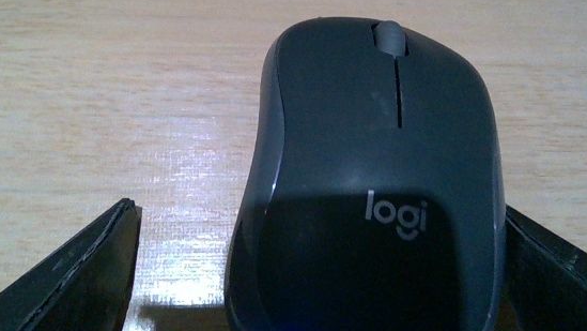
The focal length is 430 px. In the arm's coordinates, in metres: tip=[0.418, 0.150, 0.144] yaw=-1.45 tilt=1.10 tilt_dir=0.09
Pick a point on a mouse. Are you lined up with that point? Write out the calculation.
Mouse: at (365, 260)
Where the gripper would land if lowered vertically: (305, 217)
Gap right in the picture ≈ 0.008 m
Gap up in the picture ≈ -0.013 m
Picture right, in the arm's axes = (cos(yaw), sin(yaw)) = (cos(-1.45), sin(-1.45)) = (0.121, -0.993)
Picture up, in the arm's axes = (-sin(yaw), cos(yaw)) = (0.993, 0.121)
Move = gap right × picture right + gap up × picture up = 0.008 × (0.121, -0.993) + (-0.013) × (0.993, 0.121) = (-0.012, -0.010) m
New position = tip + move = (0.418, 0.150) + (-0.012, -0.010) = (0.406, 0.140) m
Length of the move = √((-0.012)² + (-0.010)²) = 0.016 m
Lined up (within 0.02 m)? 0.016 < 0.02, so yes
